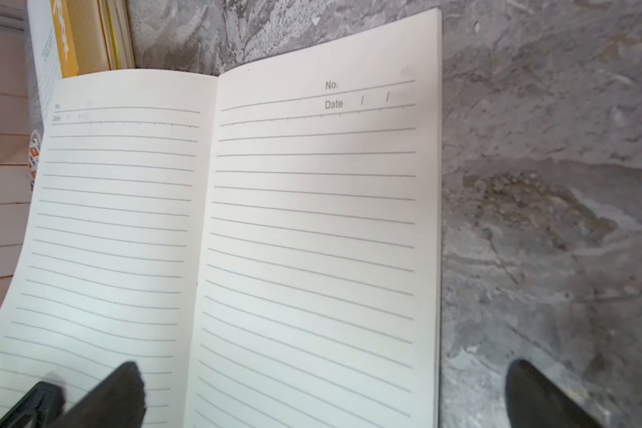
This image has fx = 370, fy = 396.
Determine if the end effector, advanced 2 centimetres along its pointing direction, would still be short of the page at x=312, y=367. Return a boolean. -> True
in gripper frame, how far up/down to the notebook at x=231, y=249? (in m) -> 0.047 metres down
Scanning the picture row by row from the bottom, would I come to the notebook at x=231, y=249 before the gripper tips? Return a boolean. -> False
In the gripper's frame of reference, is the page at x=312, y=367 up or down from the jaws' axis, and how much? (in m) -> 0.066 metres down
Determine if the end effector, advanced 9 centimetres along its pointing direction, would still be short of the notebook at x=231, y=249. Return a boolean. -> True
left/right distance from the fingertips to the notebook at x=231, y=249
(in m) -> 0.058 metres left
